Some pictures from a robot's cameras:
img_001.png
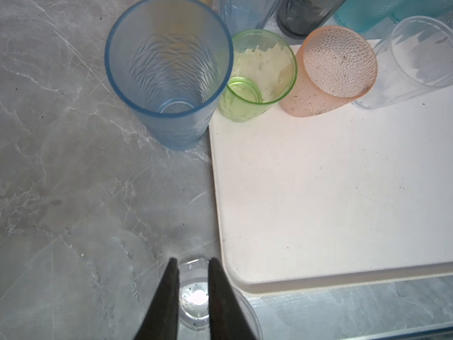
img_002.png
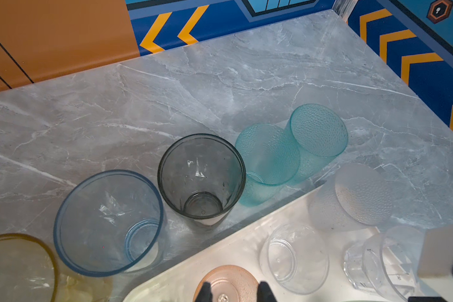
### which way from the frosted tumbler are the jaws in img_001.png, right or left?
left

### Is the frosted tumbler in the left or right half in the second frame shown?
right

